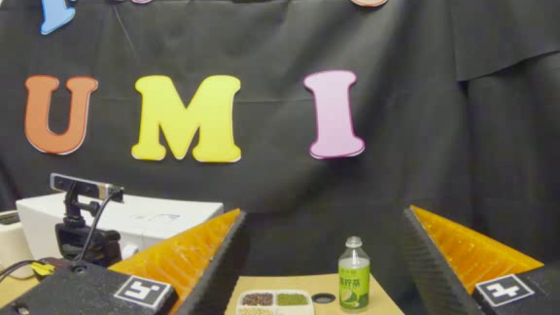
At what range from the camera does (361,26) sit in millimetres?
920

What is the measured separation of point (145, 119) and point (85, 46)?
15.44 inches

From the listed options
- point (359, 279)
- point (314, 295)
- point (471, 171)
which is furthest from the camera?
point (471, 171)

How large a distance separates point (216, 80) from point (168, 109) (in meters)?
0.190

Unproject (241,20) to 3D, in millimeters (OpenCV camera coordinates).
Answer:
(-138, -505, 935)

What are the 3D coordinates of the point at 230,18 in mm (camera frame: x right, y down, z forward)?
(-176, -514, 935)

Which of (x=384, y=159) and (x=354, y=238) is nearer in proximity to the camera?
(x=354, y=238)

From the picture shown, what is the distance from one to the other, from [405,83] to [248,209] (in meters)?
0.669

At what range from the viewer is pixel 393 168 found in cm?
92.7

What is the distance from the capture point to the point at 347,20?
3.019 feet

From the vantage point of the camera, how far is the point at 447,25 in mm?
866

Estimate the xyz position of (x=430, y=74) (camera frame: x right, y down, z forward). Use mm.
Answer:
(483, -286, 881)

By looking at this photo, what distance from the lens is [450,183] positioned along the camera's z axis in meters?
0.873

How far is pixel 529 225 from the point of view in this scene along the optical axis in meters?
0.586

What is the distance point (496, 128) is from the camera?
706 millimetres

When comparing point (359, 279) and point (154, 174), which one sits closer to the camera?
point (359, 279)

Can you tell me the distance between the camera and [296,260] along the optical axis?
0.940 m

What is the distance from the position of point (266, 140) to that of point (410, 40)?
1.994 ft

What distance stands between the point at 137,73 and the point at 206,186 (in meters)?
0.480

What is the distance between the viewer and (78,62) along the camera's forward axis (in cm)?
89.1

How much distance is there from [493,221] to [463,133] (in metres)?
0.329

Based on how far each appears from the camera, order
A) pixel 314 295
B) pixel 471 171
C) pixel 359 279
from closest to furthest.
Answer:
pixel 359 279 < pixel 314 295 < pixel 471 171

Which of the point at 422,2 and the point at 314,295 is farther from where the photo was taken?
the point at 422,2
